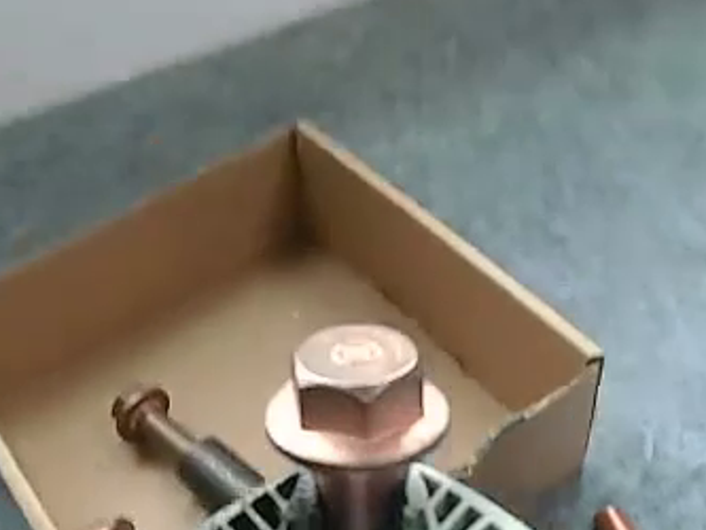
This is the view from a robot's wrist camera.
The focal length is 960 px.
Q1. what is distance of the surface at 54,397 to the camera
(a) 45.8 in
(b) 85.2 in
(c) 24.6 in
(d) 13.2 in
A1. d

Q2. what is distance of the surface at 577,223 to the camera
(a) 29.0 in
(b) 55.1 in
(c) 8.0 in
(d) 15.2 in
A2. d

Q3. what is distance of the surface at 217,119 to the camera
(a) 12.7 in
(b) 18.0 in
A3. b

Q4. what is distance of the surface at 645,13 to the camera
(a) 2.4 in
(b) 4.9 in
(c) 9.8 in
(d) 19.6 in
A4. d

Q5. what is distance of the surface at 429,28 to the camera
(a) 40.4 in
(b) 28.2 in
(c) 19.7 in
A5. c

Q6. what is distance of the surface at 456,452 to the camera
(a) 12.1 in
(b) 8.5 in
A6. a

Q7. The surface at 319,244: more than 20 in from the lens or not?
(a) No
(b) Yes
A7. a

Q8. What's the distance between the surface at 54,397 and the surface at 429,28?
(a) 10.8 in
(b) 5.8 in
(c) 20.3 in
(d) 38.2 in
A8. a

